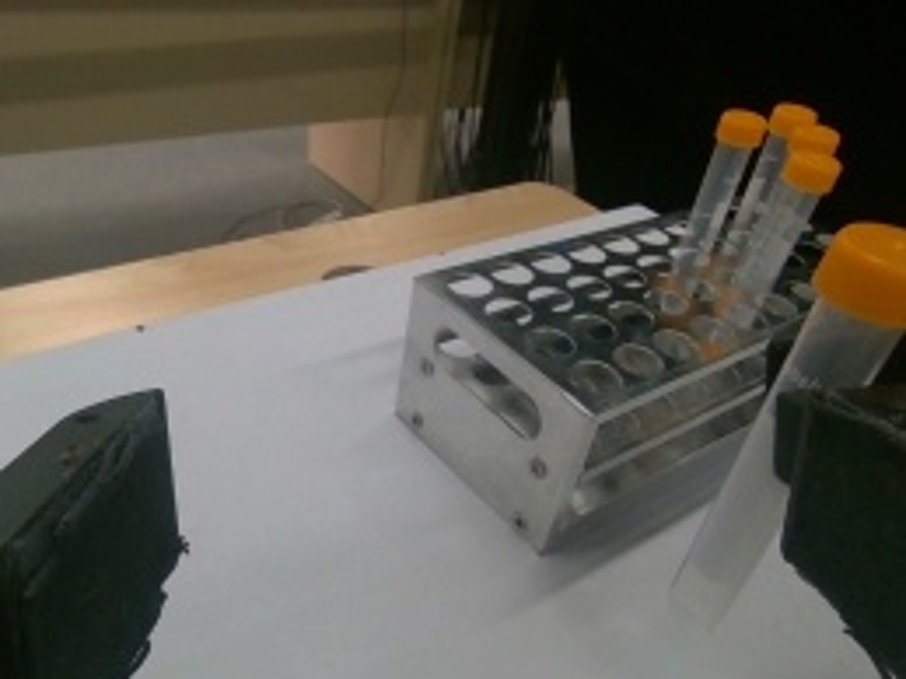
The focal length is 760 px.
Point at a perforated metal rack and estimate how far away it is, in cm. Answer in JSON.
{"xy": [585, 362], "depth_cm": 28.0}
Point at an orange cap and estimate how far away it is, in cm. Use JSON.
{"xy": [883, 274], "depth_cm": 13.4}
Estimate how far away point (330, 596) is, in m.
0.276
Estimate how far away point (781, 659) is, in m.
0.276
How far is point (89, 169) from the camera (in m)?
2.195
